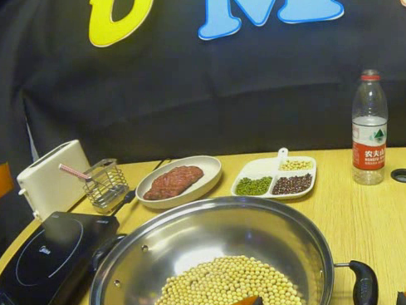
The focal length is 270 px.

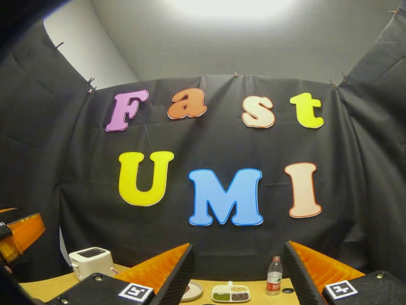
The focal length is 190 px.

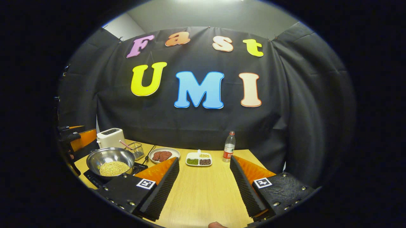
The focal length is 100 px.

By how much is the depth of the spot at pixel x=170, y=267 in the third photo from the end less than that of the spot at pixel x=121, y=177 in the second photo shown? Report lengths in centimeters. 61.2 centimetres
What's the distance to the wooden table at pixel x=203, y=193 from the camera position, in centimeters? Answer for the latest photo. Around 30.8 centimetres
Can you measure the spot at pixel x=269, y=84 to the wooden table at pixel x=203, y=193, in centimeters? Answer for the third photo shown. Around 92.2 centimetres
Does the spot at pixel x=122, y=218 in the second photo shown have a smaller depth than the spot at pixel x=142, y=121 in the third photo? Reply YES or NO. NO
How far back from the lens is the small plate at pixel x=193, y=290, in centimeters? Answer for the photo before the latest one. Around 57.0 centimetres
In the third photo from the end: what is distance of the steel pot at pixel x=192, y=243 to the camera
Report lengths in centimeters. Around 34.2 centimetres
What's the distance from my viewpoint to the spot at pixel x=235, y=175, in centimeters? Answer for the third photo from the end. Around 58.9 centimetres
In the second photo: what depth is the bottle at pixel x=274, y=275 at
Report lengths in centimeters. Around 50.8 centimetres
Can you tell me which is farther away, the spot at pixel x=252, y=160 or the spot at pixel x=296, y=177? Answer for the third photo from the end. The spot at pixel x=252, y=160
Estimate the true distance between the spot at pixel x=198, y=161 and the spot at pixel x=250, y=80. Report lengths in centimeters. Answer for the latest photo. Around 73.3 centimetres
